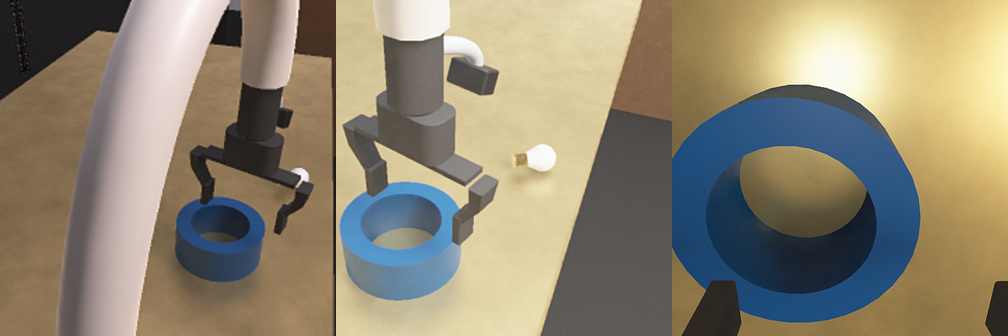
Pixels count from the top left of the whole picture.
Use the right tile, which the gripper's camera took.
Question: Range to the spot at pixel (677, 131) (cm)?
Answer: Approximately 17 cm.

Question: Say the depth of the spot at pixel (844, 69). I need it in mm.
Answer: Approximately 155 mm.

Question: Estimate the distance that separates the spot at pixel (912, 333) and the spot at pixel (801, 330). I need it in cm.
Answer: Approximately 8 cm.

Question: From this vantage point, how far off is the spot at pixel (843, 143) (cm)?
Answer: Approximately 12 cm.

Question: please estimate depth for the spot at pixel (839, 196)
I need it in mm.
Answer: Approximately 181 mm.

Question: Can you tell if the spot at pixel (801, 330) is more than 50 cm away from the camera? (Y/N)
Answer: N.

